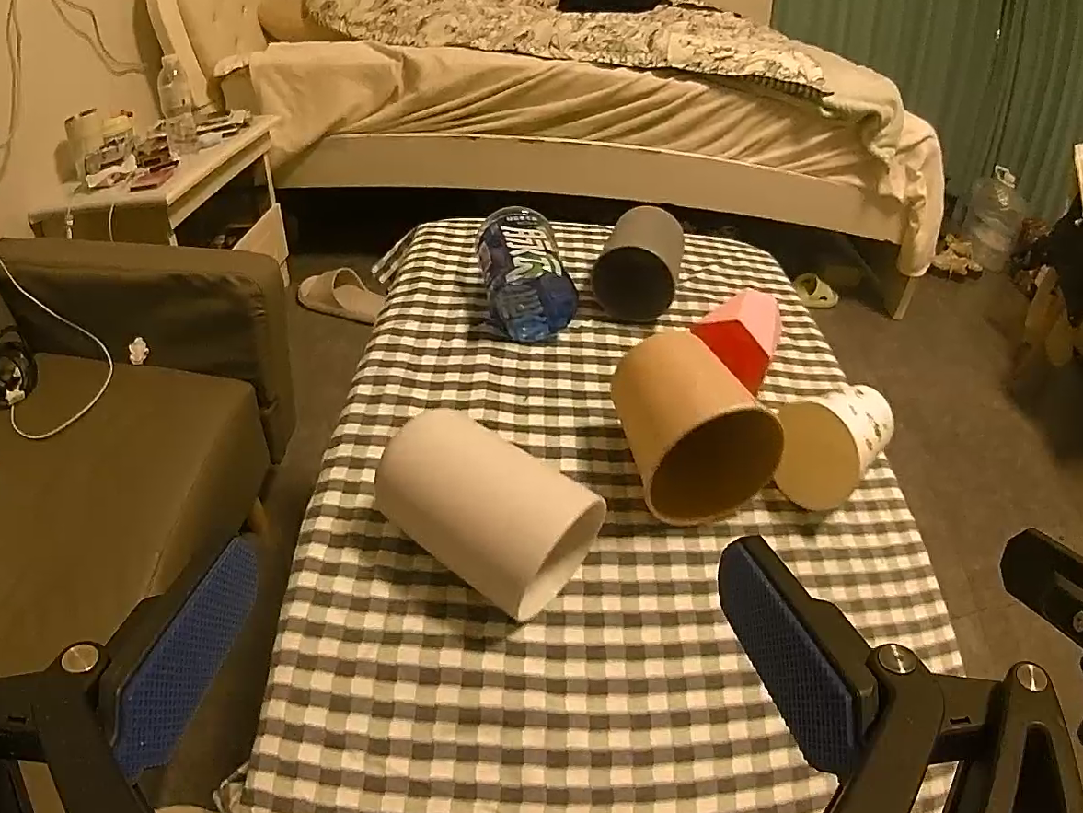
If a flashlight at the white cup near (499, 518) were aimed straight at the brown paper cup near (703, 444), which way across the photo would its beam point, right or left?
Answer: Right.
If a grayscale depth render shows close things white and distant things black, which would be whiter, the white cup near (499, 518) or the grey cup near (637, 269)?
Answer: The white cup.
After a horizontal flip of the picture, which one should I tell a viewer is the leftmost, the brown paper cup near (703, 444) or the white cup near (499, 518)?
Answer: The brown paper cup.
Towing the white cup near (499, 518) and the grey cup near (637, 269) away from the lens together, is the white cup near (499, 518) the trailing one?
Answer: Yes.
